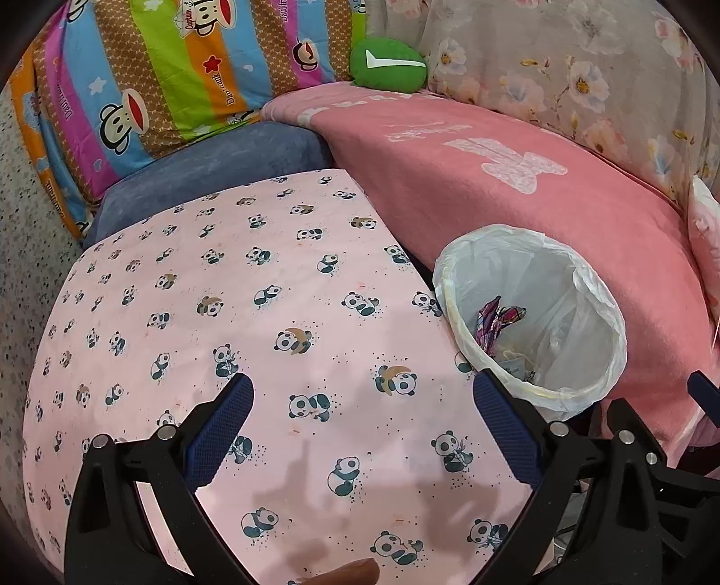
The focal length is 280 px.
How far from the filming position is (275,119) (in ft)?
2.794

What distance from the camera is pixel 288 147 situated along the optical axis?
2.276 feet

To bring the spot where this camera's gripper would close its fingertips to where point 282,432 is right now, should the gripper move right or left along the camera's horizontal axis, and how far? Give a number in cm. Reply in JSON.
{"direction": "left", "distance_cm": 6.4}

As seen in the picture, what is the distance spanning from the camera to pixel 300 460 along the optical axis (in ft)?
0.602

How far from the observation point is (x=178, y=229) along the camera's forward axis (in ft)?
1.276

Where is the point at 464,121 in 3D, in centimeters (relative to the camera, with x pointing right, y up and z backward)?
(29.9, 49.2, -64.9)

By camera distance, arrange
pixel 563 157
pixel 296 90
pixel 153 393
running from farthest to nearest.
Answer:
1. pixel 296 90
2. pixel 563 157
3. pixel 153 393

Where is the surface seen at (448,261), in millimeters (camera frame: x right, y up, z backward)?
(98, 34, -298)

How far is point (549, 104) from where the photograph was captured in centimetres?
62.6

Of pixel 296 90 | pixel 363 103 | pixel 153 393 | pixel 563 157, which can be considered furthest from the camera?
pixel 296 90

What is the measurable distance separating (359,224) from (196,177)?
50.7 cm

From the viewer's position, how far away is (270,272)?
12.50 inches

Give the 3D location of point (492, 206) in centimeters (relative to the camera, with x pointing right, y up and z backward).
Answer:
(20.8, 13.6, -39.0)

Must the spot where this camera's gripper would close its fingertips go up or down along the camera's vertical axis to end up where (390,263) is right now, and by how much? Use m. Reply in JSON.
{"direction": "up", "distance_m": 0.069}

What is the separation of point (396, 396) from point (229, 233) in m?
0.322

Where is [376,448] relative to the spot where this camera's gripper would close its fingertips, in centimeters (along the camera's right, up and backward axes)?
(1.2, -8.6, -5.9)

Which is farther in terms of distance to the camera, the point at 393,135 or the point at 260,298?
the point at 393,135

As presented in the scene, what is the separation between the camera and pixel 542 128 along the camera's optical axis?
705 mm

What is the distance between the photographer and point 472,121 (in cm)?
65.7

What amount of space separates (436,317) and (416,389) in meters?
0.079

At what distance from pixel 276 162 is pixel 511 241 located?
24.88 inches

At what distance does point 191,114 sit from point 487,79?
1112 millimetres

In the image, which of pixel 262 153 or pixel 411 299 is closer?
pixel 411 299

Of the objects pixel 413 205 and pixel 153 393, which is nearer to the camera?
pixel 153 393

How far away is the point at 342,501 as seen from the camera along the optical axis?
0.161 metres

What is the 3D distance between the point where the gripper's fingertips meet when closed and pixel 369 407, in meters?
0.101

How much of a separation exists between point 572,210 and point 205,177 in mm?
805
